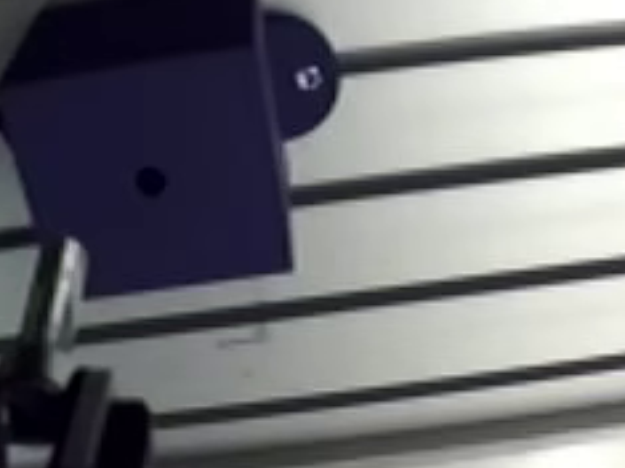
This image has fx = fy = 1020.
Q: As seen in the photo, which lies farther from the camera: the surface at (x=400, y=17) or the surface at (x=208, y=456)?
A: the surface at (x=208, y=456)
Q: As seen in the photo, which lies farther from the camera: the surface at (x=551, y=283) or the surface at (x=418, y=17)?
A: the surface at (x=551, y=283)
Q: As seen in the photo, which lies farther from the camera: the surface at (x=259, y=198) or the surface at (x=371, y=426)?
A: the surface at (x=371, y=426)
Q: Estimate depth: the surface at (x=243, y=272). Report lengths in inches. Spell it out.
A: twelve inches
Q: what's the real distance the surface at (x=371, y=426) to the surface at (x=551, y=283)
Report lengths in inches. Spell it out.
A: four inches
